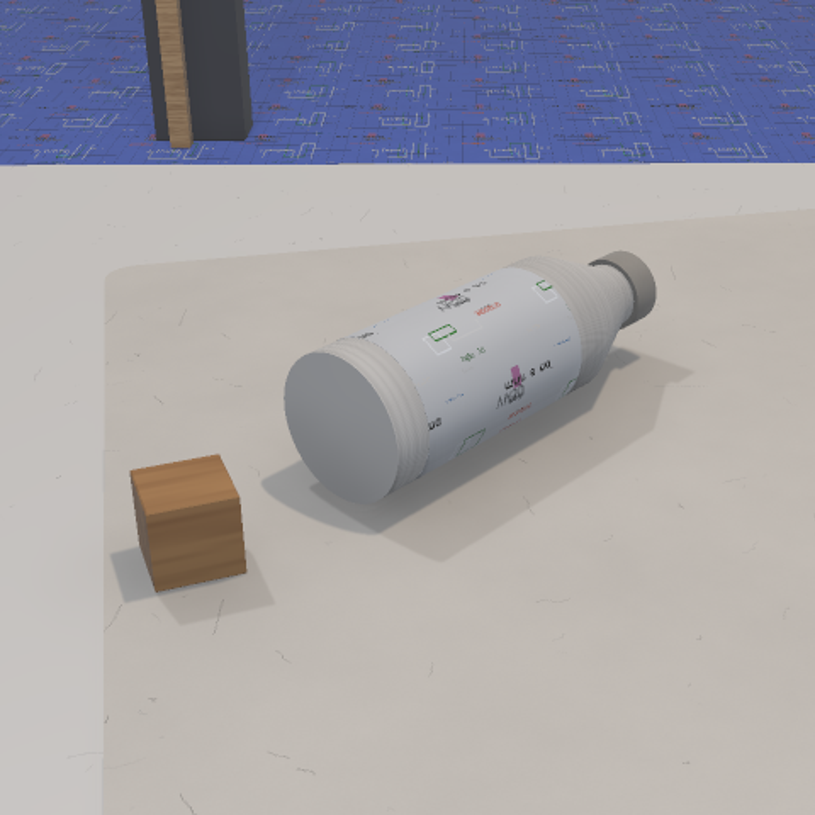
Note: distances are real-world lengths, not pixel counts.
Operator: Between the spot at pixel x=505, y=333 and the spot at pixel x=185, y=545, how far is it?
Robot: Approx. 13.5 cm.
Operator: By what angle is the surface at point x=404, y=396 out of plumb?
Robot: Approx. 36°.
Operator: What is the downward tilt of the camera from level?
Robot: Approx. 27°.
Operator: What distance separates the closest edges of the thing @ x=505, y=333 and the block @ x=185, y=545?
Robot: Approx. 3.8 cm.
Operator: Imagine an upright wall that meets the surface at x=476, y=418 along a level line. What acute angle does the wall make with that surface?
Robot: Approx. 5°.
